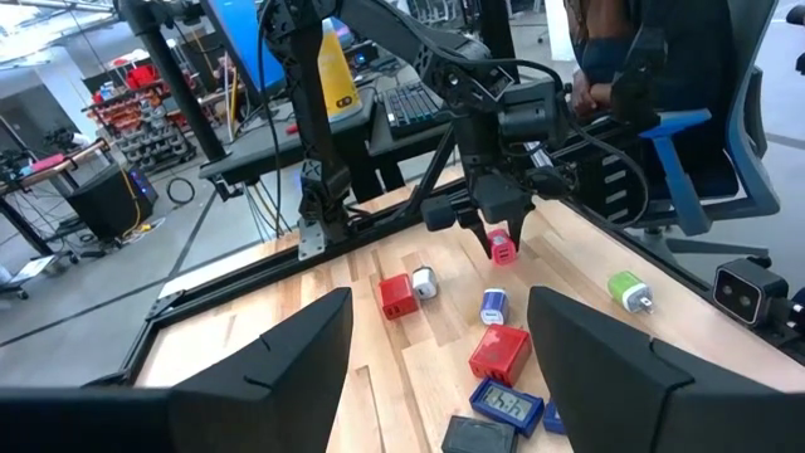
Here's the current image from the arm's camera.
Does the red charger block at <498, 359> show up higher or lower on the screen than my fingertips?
Lower.
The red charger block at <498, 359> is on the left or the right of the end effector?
Right.
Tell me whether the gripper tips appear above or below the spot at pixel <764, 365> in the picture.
Above.
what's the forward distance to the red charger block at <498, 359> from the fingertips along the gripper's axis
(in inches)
About 9.6 in.
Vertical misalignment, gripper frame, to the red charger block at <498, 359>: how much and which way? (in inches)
Down: 8.1 in.
